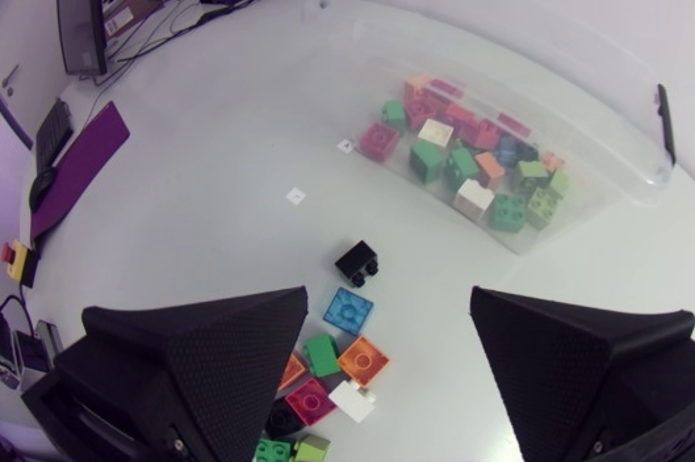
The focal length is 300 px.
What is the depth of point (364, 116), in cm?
26.2
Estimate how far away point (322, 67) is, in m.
0.41
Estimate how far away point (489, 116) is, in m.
0.17
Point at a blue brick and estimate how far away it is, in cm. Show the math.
Position in the image: (347, 313)
Edges: (332, 303), (365, 319)
Size in pixels = sqrt((365 - 332)^2 + (319 - 303)^2) = 37 px
Physical size ≈ 3.0 cm
Depth = focal length * physical size / size in pixels = 300 * 3.0 / 37 = 24.3 cm
